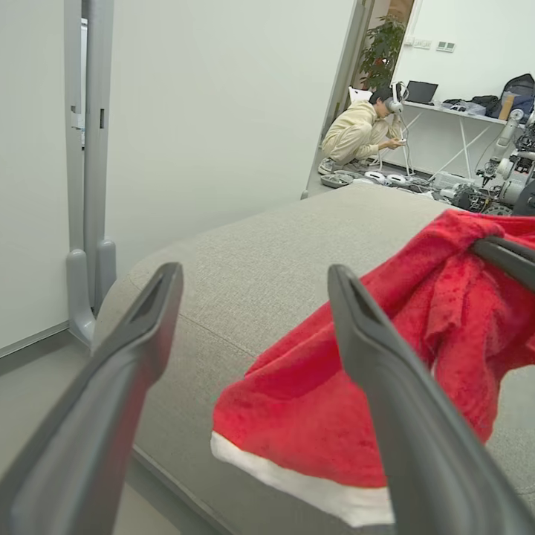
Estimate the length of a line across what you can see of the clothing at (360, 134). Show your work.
True size ≈ 48.7 cm
Opposite edges: (346, 110), (373, 154)
Size in the image = sqrt((373 - 346)^2 + (154 - 110)^2) = 52 px
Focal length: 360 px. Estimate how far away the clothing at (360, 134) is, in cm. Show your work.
Distance = focal length * true size / size in the image = 360 * 48.7 / 52 = 337.2 cm
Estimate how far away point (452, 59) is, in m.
3.550
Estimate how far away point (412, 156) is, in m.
4.007
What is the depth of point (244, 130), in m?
1.006
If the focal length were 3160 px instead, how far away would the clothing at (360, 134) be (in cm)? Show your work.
Distance = focal length * true size / size in the image = 3160 * 48.7 / 52 = 2959.5 cm
